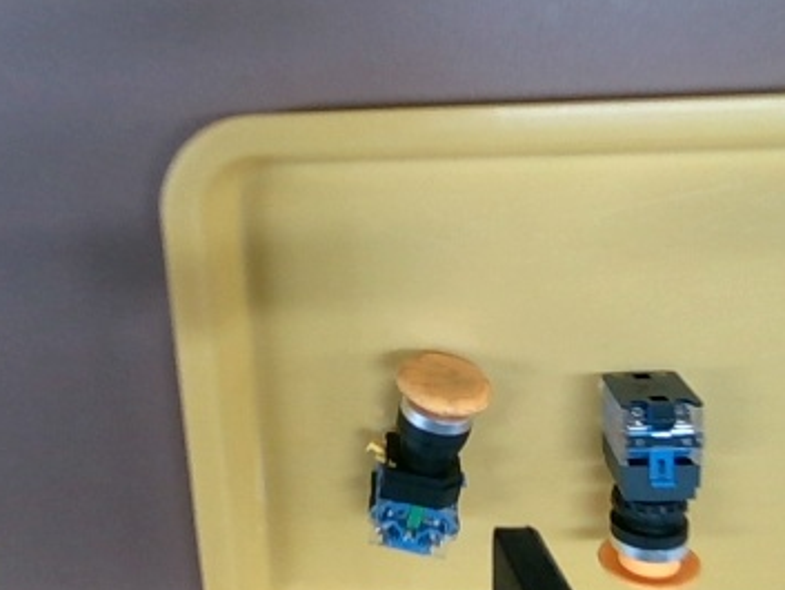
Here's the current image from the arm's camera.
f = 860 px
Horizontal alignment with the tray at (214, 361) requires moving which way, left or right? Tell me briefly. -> Should be left.
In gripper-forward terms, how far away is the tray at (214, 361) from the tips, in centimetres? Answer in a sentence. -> I'd say 18.0 cm.
